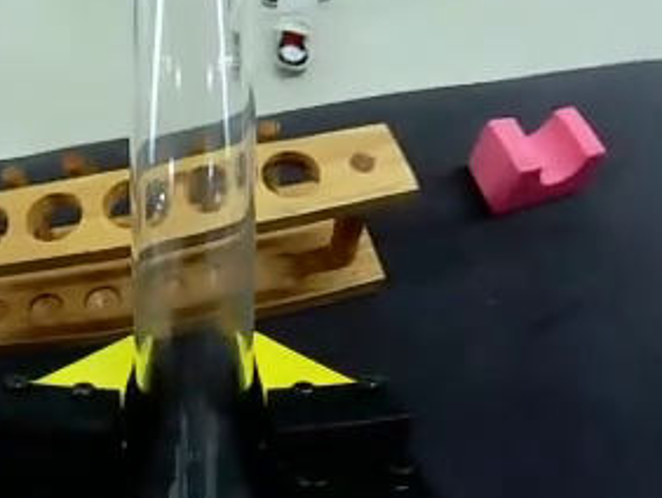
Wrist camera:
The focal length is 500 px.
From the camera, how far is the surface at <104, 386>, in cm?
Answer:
8.3
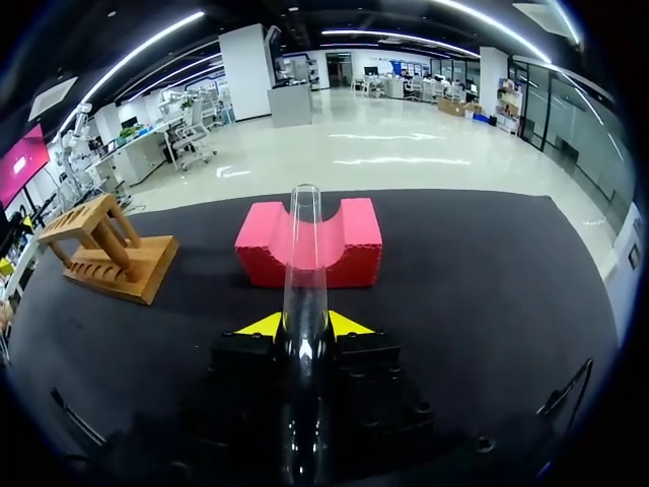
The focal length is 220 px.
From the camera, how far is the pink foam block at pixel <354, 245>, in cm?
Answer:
10.8
